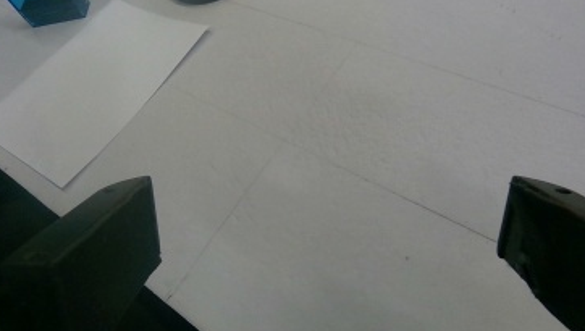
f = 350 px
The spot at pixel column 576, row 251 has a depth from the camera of 68 millimeters.
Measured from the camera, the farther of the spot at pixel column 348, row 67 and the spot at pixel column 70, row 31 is the spot at pixel column 70, row 31.
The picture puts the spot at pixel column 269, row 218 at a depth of 188 millimeters.
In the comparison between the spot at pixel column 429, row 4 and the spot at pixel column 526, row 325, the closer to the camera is the spot at pixel column 526, row 325.
